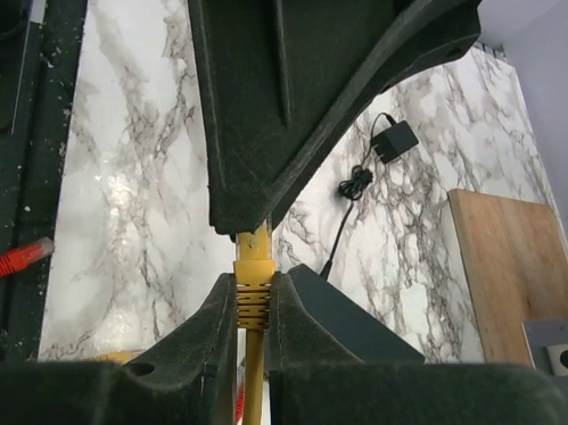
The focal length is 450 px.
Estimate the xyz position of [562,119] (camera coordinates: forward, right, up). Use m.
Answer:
(0.737, 0.456, 0.152)

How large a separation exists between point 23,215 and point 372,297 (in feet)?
1.06

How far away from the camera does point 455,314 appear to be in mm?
511

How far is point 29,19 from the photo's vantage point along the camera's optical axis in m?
0.37

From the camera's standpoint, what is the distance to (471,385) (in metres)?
0.03

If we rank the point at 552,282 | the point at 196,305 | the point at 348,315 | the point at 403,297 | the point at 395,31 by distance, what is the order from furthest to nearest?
the point at 552,282 → the point at 403,297 → the point at 348,315 → the point at 196,305 → the point at 395,31

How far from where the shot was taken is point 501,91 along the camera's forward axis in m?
0.76

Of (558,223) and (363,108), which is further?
(558,223)

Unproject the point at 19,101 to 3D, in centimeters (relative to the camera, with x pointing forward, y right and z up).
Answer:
(34.3, -20.6, 8.6)

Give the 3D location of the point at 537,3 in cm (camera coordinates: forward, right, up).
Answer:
(76.6, 43.0, 35.3)

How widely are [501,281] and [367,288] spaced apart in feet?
0.69

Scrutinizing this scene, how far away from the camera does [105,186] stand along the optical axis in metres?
0.35

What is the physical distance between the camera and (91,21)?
0.40m

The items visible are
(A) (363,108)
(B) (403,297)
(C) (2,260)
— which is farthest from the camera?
(B) (403,297)

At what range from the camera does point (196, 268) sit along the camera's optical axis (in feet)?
1.21

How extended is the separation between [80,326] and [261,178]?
23.8 cm

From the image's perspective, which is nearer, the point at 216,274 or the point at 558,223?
the point at 216,274

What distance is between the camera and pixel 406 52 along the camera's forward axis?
15.5cm

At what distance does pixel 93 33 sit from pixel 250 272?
13.82 inches

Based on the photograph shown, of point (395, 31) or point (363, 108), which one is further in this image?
point (363, 108)

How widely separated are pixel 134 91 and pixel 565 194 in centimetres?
67.2

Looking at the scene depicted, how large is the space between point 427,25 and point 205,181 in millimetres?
284

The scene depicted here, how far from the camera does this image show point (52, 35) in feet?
1.25
